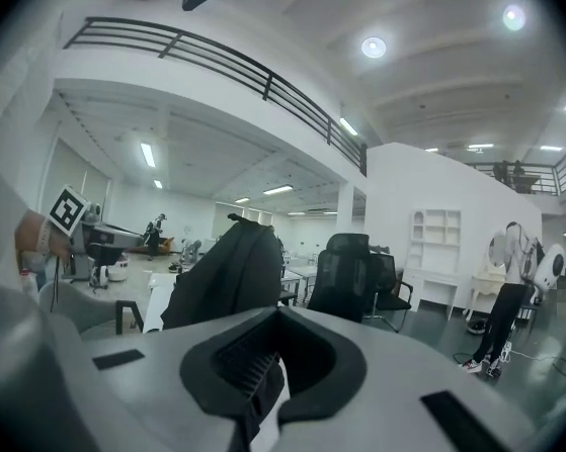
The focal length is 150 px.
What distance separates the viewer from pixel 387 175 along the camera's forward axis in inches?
119.20

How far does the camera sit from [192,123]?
178.8 centimetres

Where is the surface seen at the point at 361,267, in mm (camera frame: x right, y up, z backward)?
(500, -262, -885)

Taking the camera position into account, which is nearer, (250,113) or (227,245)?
(227,245)

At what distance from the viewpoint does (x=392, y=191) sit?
2.895 metres

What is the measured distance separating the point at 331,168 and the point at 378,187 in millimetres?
1540

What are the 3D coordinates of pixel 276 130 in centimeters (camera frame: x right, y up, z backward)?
(-7.7, 122.7, -177.8)

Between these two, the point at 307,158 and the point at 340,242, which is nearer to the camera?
the point at 340,242

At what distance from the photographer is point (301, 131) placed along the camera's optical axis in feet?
6.706

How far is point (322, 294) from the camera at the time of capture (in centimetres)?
103.0

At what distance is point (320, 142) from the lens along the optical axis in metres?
2.316

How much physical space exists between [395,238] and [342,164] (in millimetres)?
1843

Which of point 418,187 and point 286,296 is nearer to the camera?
point 286,296

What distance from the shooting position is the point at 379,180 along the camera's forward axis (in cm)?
317.4

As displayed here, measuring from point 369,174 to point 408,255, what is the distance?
6.930 ft

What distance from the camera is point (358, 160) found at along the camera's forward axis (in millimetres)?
3533

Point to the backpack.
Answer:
(226, 275)

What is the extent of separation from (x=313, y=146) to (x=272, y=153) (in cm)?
76.1
